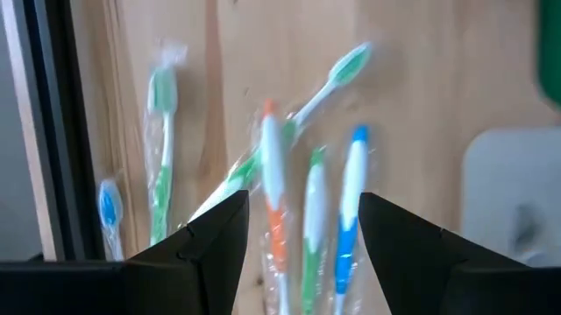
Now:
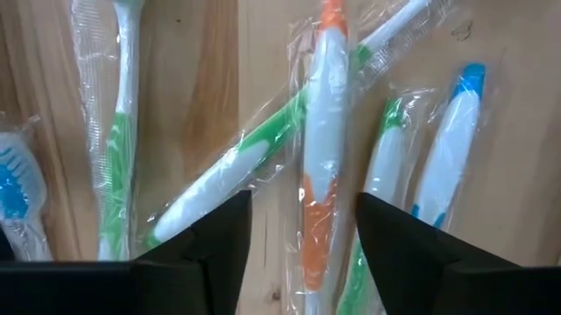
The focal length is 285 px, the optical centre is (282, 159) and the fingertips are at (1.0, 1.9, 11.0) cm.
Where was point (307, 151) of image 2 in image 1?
[264, 181]
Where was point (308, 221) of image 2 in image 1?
[272, 222]
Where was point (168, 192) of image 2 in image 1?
[189, 210]
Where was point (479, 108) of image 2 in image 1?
[366, 151]
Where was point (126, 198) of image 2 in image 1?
[165, 213]
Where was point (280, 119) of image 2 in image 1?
[248, 164]
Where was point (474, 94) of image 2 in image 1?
[363, 143]
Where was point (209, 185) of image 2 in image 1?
[211, 204]
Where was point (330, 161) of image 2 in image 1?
[279, 186]
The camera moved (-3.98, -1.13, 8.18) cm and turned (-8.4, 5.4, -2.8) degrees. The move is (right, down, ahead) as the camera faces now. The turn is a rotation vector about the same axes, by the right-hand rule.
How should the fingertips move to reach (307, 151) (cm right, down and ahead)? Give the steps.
Same point in image 1: (264, 181)
Lens distortion: small
Corrected for the turn = (264, 181) rotated by (8.4, -5.4, 2.8) degrees = (237, 138)
Parallax in x = 237 - 307 = -70 px
Pixels from centre = 237 - 282 = -45 px
Depth = (focal length · move right - pixels from centre · move ahead) / parallax = (285 · (-3.98) - (-45) · 8.18) / (-70) = (-1134.3 - (-368.1)) / (-70) = -766.2 / (-70) = 10.9 cm
Right of the camera = (x - centre x) · depth / focal length = (307 - 282) · 10.9 / 285 = 1.0 cm
Down from the camera = (y - centre y) · depth / focal length = (151 - 159) · 10.9 / 285 = -0.3 cm
From the fingertips = (right, down, depth) - fingertips = (1.0, -0.3, 10.9) - (1.0, 1.9, 11.0) = (0.0, -2.2, -0.1) cm
Is that point where the fingertips would close? no
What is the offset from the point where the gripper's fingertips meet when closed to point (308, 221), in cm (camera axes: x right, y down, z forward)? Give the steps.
Same point in image 1: (272, 222)
Lens distortion: small
Corrected for the turn = (272, 222) rotated by (8.4, -5.4, 2.8) degrees = (243, 178)
Parallax in x = 243 - 308 = -65 px
Pixels from centre = 243 - 282 = -39 px
Depth = (focal length · move right - pixels from centre · move ahead) / parallax = (285 · (-3.98) - (-39) · 8.18) / (-65) = (-1134.3 - (-319.02)) / (-65) = -815.28 / (-65) = 12.5 cm
Right of the camera = (x - centre x) · depth / focal length = (308 - 282) · 12.5 / 285 = 1.1 cm
Down from the camera = (y - centre y) · depth / focal length = (221 - 159) · 12.5 / 285 = 2.7 cm
From the fingertips = (right, down, depth) - fingertips = (1.1, 2.7, 12.5) - (1.0, 1.9, 11.0) = (0.1, 0.8, 1.5) cm
Is that point where the fingertips would close? maybe
